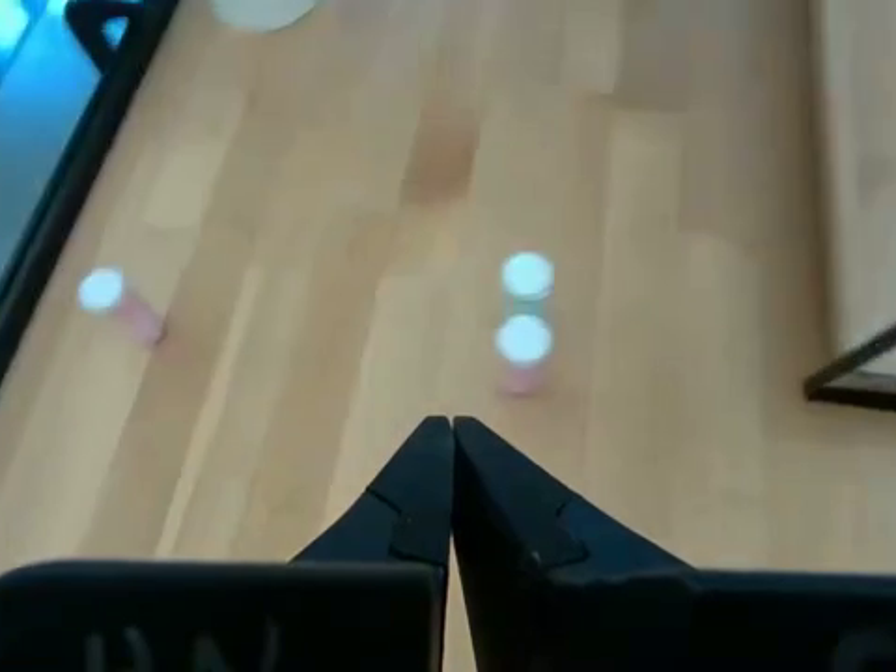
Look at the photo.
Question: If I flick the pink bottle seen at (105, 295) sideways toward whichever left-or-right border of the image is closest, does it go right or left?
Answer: left

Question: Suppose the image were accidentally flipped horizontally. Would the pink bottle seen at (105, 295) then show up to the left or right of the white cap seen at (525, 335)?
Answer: right

